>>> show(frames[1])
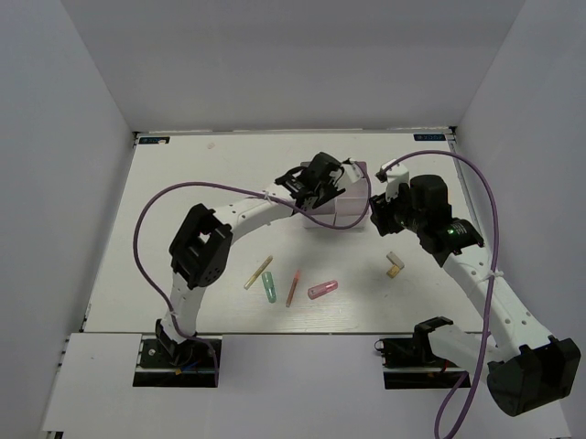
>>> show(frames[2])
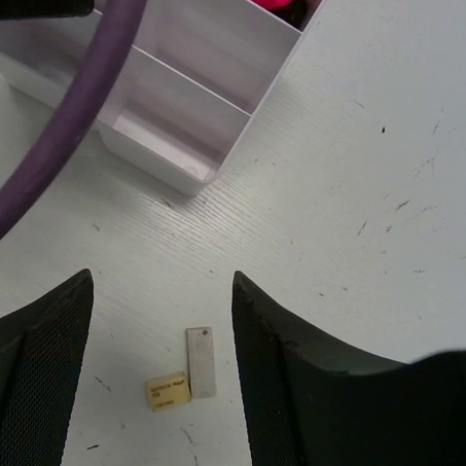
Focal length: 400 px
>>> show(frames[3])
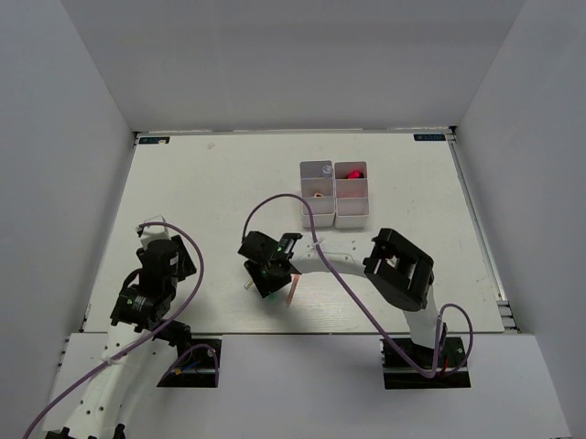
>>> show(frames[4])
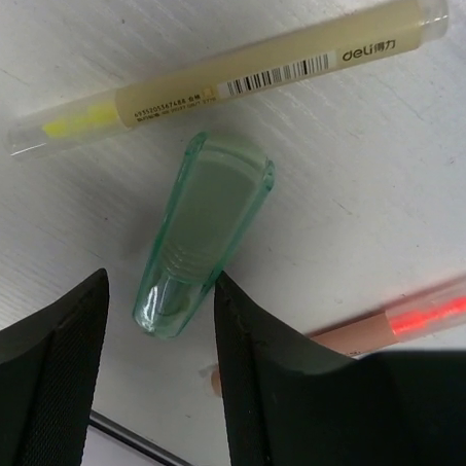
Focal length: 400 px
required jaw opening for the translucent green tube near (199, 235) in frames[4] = 2.5 cm
